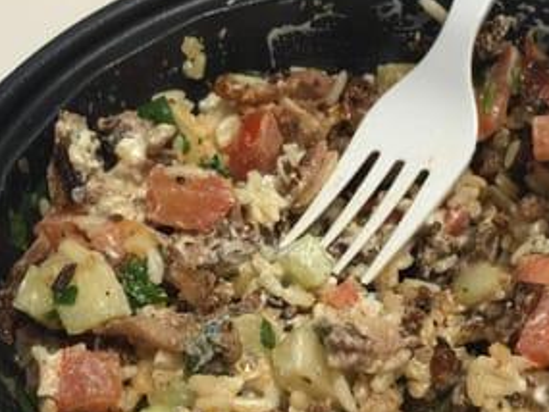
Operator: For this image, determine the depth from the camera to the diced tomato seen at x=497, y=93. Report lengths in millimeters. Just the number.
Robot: 376
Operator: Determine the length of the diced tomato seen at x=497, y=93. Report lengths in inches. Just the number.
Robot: 0.9
